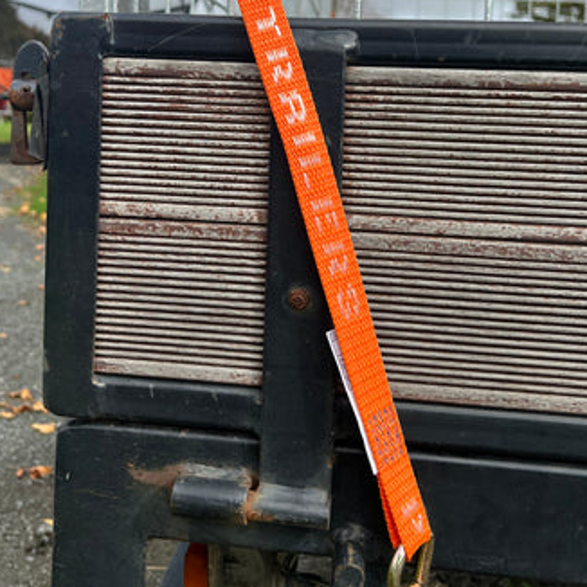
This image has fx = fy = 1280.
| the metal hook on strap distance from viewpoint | 37.6 in |
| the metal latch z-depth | 40.2 in |
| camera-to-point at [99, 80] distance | 39.3 in |
